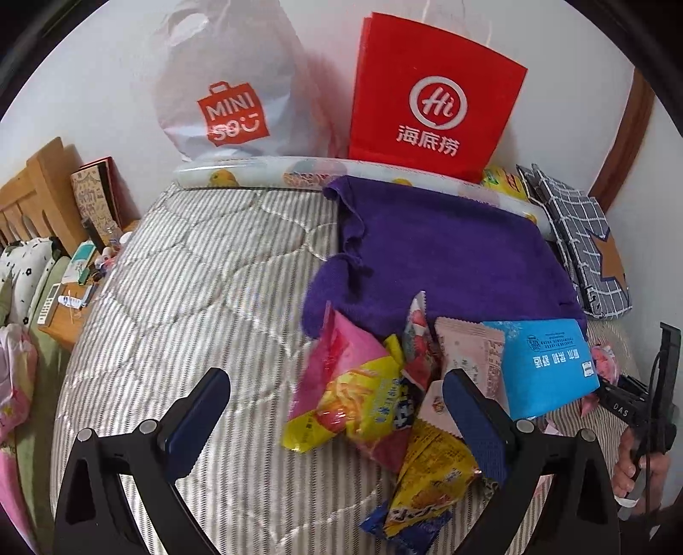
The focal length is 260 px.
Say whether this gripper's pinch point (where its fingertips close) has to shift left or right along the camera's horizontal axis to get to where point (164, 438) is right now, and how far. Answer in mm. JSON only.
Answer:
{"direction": "left", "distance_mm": 52}

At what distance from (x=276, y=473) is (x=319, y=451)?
36 mm

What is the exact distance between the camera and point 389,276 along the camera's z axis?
0.268 m

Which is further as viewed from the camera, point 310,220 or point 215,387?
point 310,220

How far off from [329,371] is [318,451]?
0.215 ft

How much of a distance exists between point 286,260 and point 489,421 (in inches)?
9.50

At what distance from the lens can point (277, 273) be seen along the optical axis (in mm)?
260

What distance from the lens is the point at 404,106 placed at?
287mm

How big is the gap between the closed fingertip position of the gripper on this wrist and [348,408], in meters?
0.034

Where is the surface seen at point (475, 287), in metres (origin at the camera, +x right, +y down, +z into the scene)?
(0.160, -0.010, 0.274)

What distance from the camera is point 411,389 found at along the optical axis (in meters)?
0.151

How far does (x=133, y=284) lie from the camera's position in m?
0.229

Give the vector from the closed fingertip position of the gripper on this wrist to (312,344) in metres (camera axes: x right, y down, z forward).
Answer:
(-0.021, 0.006, 0.090)

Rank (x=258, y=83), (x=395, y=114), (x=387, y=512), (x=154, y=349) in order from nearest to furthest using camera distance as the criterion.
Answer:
(x=387, y=512)
(x=154, y=349)
(x=258, y=83)
(x=395, y=114)

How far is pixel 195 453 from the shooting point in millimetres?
70

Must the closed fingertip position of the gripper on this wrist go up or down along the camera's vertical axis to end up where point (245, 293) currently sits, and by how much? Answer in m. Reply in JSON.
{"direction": "up", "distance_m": 0.038}

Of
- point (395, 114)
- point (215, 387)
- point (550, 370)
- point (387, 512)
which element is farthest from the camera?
point (395, 114)

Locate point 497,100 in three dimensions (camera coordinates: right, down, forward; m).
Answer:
(0.229, -0.281, 0.243)

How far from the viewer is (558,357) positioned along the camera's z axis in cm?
16.4

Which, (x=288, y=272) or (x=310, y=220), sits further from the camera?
(x=310, y=220)

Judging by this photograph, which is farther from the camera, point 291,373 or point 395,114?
point 395,114

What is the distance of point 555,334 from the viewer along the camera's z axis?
0.178 m

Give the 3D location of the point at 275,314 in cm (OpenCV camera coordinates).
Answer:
(-5.5, 1.5, 23.3)

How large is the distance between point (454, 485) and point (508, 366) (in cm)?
9.6

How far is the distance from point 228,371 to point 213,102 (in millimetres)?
330

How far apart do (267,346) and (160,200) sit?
30.4 cm

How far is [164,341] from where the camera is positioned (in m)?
0.200
